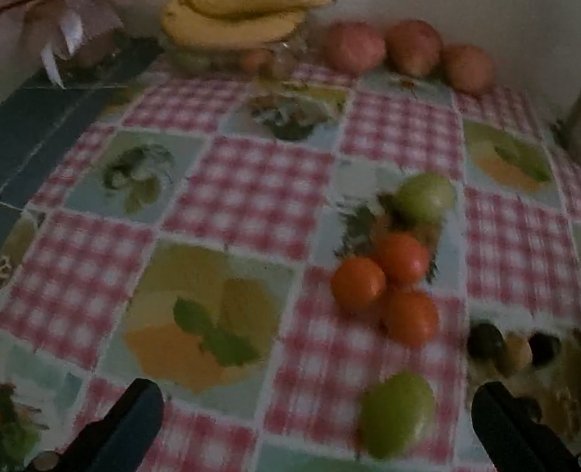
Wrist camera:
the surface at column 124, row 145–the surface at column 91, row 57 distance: 24 cm
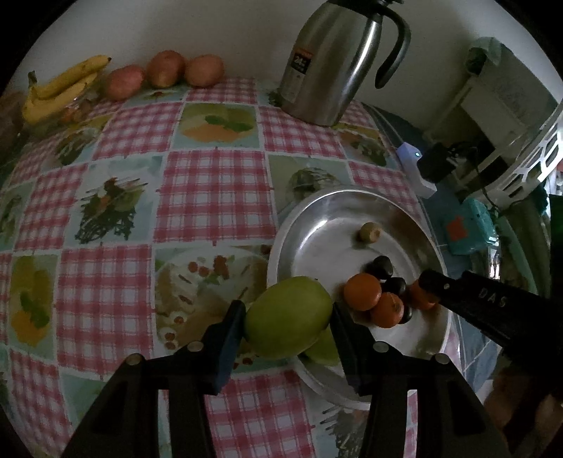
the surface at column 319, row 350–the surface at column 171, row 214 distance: 18 cm
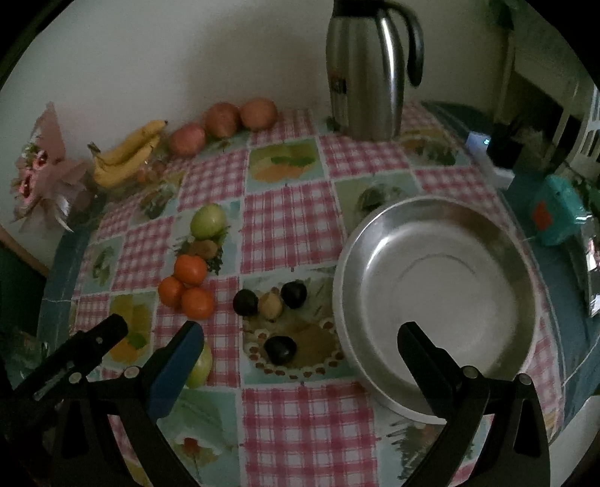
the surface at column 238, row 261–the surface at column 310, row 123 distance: 30 cm
